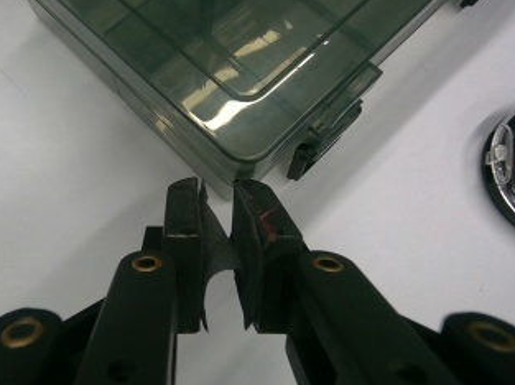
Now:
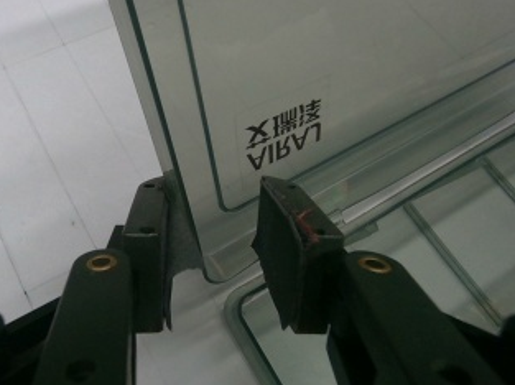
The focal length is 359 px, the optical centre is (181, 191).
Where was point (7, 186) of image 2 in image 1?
out of view
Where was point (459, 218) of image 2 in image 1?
out of view
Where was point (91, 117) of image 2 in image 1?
out of view
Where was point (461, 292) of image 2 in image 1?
out of view
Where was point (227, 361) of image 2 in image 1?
[48, 44]
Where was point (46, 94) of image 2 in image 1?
out of view
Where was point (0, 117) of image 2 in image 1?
out of view
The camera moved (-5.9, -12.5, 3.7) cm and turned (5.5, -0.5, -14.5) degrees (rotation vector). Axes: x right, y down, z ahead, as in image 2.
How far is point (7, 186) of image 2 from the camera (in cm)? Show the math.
Match in image 1: out of view, so can't triangulate
Depth by eye ~ 14.9 cm
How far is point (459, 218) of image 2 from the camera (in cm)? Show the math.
Match in image 1: out of view, so can't triangulate
Depth by eye ~ 15.5 cm
